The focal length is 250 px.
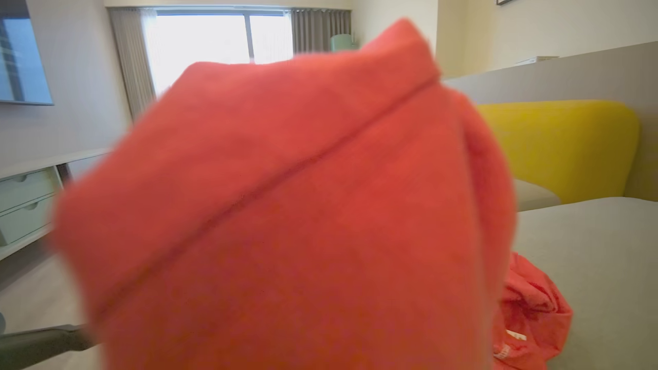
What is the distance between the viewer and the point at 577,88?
1.171m

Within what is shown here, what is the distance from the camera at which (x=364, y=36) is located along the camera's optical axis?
3.283 meters

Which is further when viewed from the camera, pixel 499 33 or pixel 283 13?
pixel 283 13

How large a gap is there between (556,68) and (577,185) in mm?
766

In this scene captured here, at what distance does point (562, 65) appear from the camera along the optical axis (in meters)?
1.239

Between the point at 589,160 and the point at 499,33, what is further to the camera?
the point at 499,33

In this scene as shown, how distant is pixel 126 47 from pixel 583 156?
399.4 centimetres

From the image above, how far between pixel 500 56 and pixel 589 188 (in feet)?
5.010

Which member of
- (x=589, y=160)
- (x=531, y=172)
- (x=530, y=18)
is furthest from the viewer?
(x=530, y=18)

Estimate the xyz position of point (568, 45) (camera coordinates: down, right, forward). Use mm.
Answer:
(-866, 1490, 1508)

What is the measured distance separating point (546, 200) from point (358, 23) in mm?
3393

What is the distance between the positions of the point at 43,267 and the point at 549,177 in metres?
2.354

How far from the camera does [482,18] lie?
6.680ft

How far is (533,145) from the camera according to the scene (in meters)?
1.046

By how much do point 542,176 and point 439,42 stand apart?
63.94 inches

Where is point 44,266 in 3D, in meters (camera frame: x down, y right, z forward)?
(0.415, -1.437, 1.214)

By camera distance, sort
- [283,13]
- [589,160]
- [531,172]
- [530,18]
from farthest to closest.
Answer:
[283,13] → [530,18] → [531,172] → [589,160]

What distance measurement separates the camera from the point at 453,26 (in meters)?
2.118

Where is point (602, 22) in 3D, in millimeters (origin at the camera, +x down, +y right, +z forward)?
(-909, 1531, 1321)

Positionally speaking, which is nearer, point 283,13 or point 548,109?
point 548,109

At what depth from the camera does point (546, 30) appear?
161.2 centimetres

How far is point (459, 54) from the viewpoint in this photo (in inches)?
86.29

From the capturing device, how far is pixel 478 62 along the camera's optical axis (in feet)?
6.970
